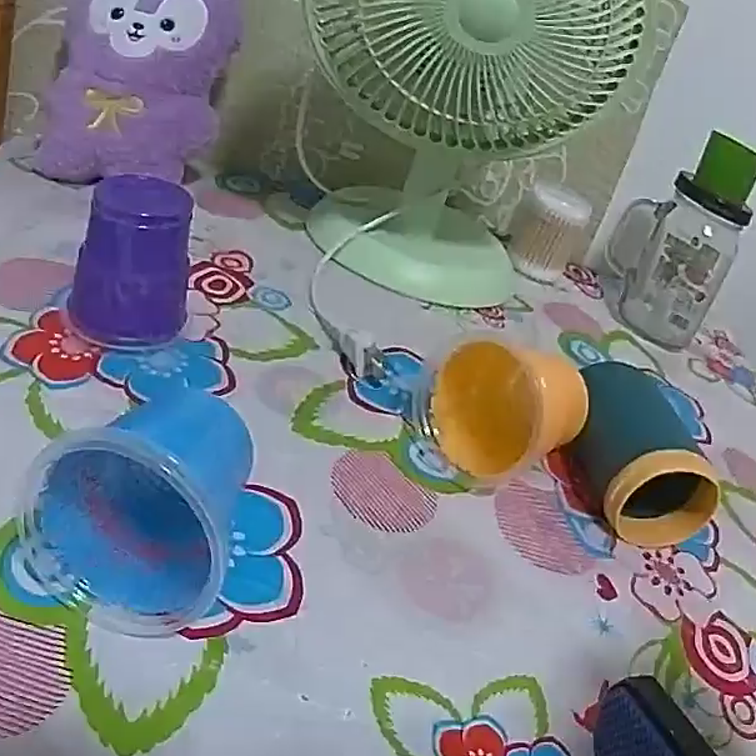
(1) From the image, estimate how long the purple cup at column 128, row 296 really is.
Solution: 92 mm
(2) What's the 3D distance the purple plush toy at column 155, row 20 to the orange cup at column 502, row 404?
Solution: 373 mm
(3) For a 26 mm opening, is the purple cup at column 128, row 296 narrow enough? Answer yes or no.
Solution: no
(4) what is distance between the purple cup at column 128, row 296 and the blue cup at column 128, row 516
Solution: 141 mm
